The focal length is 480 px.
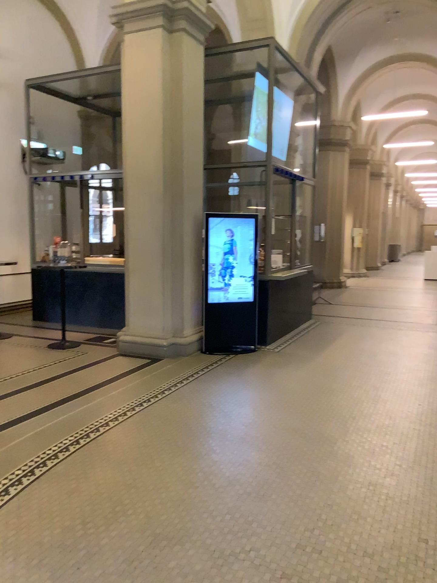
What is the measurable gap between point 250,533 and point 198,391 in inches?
89.4

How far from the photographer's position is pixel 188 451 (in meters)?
3.42

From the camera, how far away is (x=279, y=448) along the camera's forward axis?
11.4 feet

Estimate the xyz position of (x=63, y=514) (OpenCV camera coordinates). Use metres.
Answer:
(-0.84, 1.25, 2.64)

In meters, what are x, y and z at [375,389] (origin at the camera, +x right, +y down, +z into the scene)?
(1.52, 1.00, 4.66)

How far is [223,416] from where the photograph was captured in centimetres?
407

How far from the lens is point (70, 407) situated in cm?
422

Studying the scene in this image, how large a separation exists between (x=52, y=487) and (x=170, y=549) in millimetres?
947

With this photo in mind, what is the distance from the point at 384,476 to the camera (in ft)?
10.2

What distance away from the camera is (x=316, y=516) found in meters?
2.64

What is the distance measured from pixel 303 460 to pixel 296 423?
63 centimetres

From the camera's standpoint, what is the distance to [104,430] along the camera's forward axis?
374 cm

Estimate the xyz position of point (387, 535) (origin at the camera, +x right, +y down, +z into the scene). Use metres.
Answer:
(0.87, 1.28, 2.49)

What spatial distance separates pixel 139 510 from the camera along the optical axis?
2.69 m

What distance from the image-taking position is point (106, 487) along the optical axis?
2.92 meters
